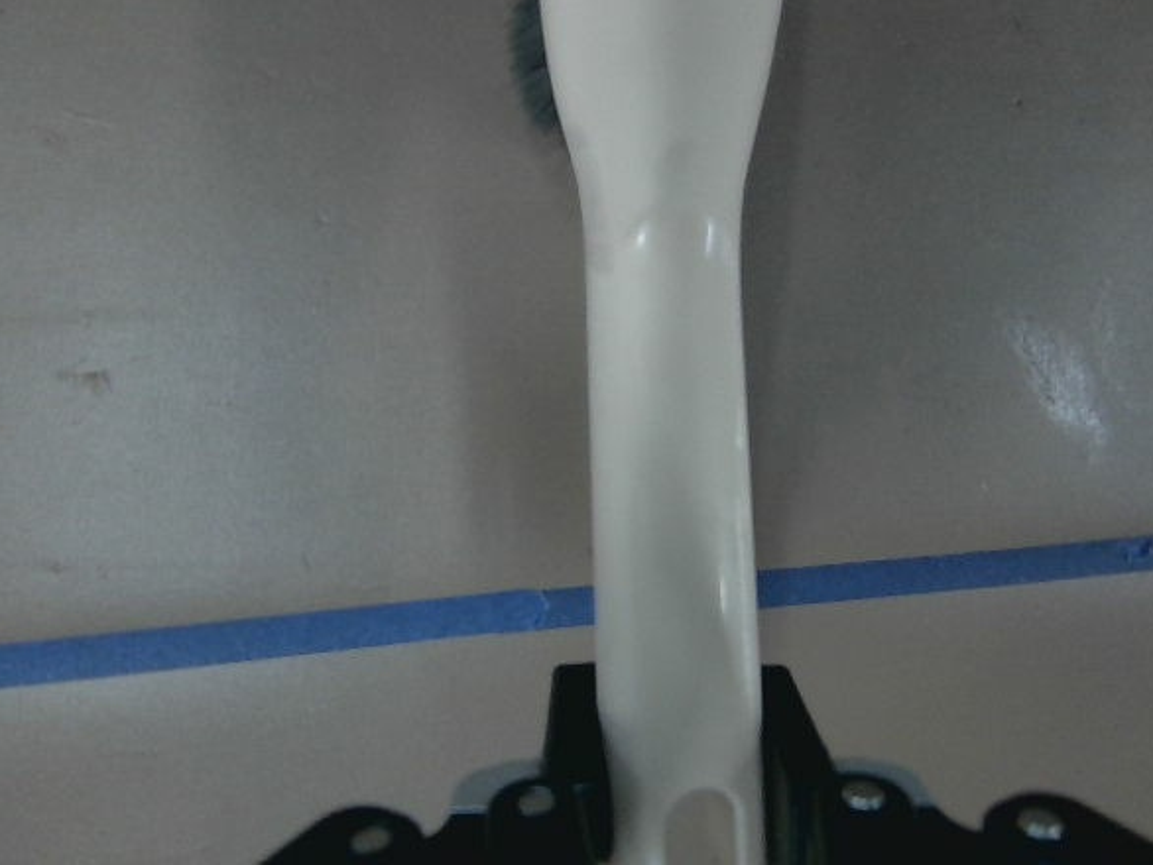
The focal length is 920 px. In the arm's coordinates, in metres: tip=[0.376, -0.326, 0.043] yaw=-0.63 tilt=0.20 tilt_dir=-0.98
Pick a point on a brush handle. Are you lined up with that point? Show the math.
Brush handle: pixel (658, 8)
Where the gripper would land: (669, 722)
Offset right in the picture: about -0.003 m
Offset up in the picture: about 0.115 m
Picture right, in the arm's axes = (cos(yaw), sin(yaw)) = (cos(-0.63), sin(-0.63)) = (0.808, -0.589)
Picture up, in the arm's axes = (-sin(yaw), cos(yaw)) = (0.589, 0.808)
Move = offset right * picture right + offset up * picture up = -0.003 * (0.808, -0.589) + 0.115 * (0.589, 0.808) = (0.065, 0.095) m
New position = tip + move = (0.376, -0.326) + (0.065, 0.095) = (0.441, -0.231) m
Distance to move = sqrt(0.065^2 + 0.095^2) = 0.115 m
Lined up (within 0.02 m)? 0.115 >= 0.02, so no
